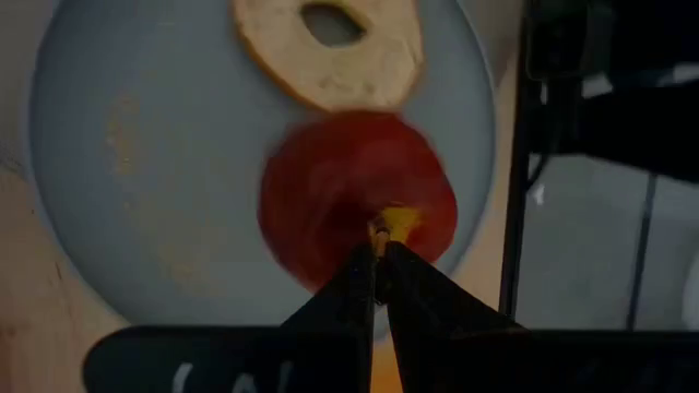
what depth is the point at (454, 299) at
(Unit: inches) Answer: 2.7 inches or so.
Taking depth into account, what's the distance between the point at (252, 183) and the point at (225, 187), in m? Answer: It comes to 0.015 meters.
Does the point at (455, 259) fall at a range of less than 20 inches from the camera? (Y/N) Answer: Y
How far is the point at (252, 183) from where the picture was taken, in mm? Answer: The point at (252, 183) sits about 209 millimeters away.
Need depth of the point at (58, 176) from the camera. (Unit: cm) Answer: 16.4 centimeters, roughly.
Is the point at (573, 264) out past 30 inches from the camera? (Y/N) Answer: N
